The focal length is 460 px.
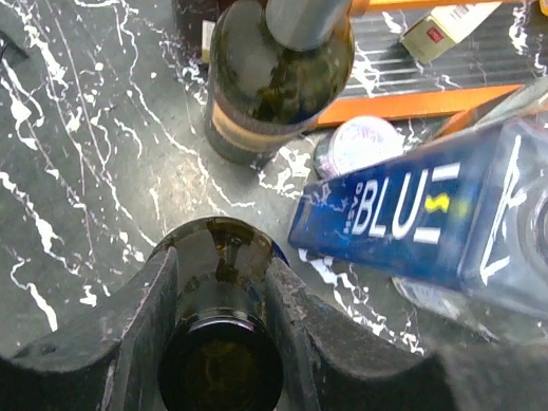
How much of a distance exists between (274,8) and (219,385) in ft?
0.46

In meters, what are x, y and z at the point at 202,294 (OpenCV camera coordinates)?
(-0.022, 0.026, 0.135)

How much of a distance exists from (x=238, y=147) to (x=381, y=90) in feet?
0.56

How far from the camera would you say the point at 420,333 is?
434 millimetres

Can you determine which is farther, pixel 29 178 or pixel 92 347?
pixel 29 178

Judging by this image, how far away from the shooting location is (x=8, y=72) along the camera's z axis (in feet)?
1.25

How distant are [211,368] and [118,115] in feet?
1.08

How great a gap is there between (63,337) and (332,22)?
146mm

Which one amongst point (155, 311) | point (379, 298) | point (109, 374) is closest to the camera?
point (109, 374)

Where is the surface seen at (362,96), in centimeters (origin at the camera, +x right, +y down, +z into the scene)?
(8.0, -9.9, 42.7)

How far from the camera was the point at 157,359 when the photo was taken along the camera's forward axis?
106 mm

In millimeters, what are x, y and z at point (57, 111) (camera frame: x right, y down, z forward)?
(-191, -83, 386)

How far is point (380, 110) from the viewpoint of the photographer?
1.357 feet

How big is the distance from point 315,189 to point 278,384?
0.27 m

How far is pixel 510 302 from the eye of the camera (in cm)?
14.6

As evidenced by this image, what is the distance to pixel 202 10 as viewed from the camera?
303 millimetres

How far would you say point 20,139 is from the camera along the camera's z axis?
14.94 inches

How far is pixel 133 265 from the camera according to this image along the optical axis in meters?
0.39

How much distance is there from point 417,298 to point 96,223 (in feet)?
0.95

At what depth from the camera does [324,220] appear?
318 millimetres

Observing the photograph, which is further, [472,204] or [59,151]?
[59,151]

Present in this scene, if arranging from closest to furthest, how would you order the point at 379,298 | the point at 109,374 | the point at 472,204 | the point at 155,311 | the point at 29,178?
the point at 109,374, the point at 155,311, the point at 472,204, the point at 29,178, the point at 379,298
